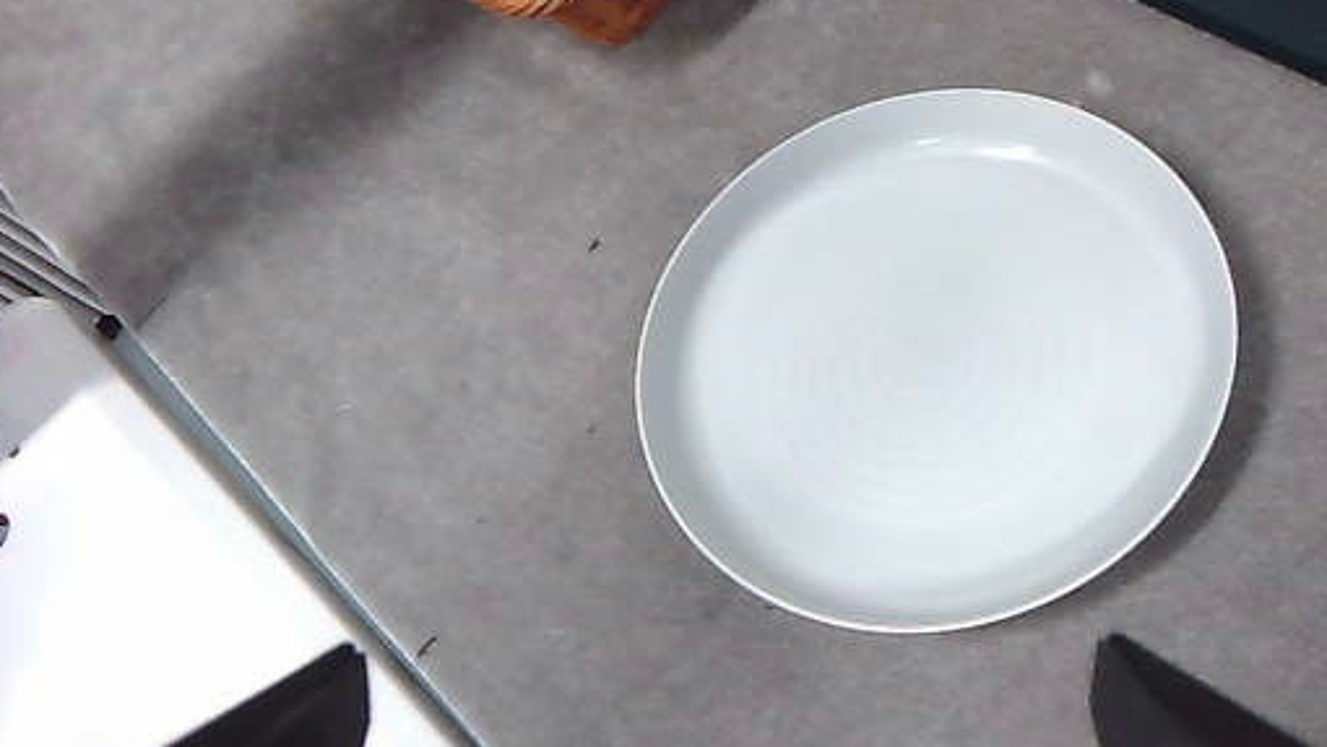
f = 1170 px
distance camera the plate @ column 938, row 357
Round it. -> about 37 cm
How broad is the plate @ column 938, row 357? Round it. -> about 18 cm
